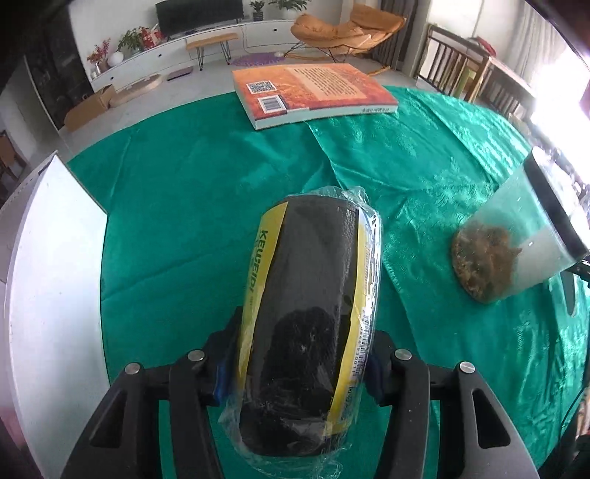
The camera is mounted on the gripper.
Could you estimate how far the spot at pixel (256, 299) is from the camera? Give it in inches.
3.4 inches

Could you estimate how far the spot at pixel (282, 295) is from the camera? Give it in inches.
3.3 inches

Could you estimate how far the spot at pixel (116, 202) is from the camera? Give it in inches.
7.1 inches

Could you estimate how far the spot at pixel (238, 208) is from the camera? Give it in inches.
7.0 inches

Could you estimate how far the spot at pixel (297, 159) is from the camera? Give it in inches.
8.0 inches

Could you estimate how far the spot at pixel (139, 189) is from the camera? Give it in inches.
7.3 inches

